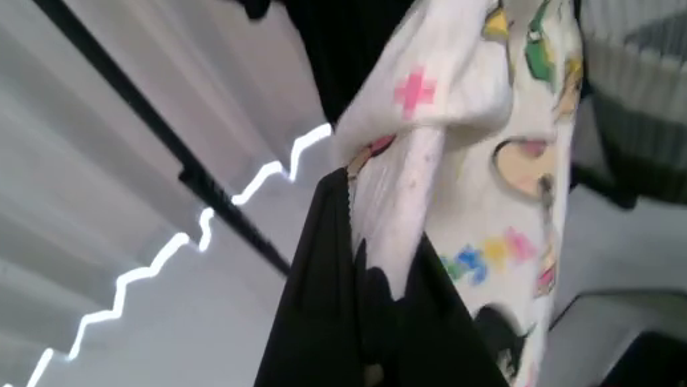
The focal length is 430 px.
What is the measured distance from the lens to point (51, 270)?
1.333 meters

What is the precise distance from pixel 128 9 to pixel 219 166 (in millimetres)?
625

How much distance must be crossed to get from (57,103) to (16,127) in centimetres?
11.7

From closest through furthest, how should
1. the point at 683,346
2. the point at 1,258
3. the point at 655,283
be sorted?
the point at 683,346 < the point at 655,283 < the point at 1,258

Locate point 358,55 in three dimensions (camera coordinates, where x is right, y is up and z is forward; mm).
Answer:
(21, 203, 636)

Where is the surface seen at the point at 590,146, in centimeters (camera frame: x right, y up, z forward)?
(65.7, 12.4, 118.0)

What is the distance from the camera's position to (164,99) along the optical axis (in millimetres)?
1271

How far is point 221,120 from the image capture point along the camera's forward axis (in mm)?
1442

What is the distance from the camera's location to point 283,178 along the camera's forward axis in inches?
61.62

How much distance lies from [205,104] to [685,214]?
4.378ft

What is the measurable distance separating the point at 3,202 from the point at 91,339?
550 mm

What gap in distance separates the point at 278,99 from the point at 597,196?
1062 millimetres

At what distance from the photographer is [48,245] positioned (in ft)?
4.247

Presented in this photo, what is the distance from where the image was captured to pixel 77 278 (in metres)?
1.414

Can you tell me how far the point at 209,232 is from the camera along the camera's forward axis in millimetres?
1522

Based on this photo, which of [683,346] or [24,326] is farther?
[24,326]

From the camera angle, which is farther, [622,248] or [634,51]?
[622,248]

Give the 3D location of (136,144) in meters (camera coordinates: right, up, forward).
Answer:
(-0.642, 0.153, 1.296)

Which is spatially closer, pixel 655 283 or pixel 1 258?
pixel 655 283

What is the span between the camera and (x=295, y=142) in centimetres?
165.3

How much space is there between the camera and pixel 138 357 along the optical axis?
131.3 centimetres

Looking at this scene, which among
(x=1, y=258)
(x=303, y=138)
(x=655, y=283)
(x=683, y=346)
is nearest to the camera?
(x=683, y=346)

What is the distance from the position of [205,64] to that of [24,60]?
1.541 ft
